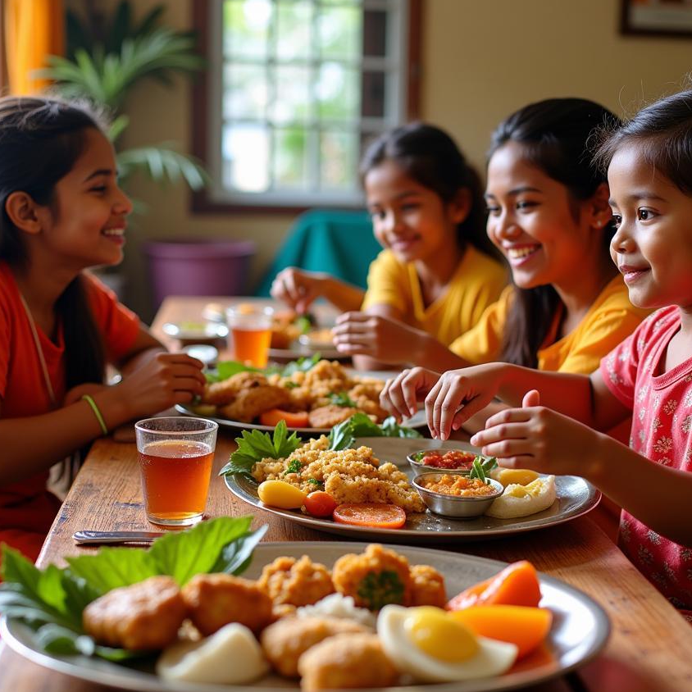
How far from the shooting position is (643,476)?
1.14 meters

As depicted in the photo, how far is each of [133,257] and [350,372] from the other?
4.33 meters

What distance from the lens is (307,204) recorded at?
6.48 metres

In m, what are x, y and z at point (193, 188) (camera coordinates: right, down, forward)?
(-0.93, -0.96, 6.30)

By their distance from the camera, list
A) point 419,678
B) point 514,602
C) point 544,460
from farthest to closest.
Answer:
point 544,460
point 514,602
point 419,678

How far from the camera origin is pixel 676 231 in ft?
4.46

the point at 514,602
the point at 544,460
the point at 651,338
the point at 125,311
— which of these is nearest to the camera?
the point at 514,602

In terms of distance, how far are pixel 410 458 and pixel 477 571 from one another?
1.23 feet

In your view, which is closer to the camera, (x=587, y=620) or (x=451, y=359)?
(x=587, y=620)

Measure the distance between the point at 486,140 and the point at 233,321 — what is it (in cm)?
443

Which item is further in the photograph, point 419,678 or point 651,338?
point 651,338

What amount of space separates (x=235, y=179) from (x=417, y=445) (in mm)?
5152

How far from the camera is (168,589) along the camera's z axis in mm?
816

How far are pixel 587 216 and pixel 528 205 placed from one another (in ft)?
0.40

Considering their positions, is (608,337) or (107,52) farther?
(107,52)

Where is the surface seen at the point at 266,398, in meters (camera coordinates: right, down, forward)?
(-0.13, 0.09, 1.72)

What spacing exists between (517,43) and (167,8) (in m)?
2.15

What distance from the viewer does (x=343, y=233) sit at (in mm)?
5921

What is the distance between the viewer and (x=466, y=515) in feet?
3.98

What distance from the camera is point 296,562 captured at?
979 mm

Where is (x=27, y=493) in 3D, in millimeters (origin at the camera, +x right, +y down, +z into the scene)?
(-563, 262, 1831)

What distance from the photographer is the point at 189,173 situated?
5.65 metres

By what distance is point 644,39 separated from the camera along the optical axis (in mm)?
6397
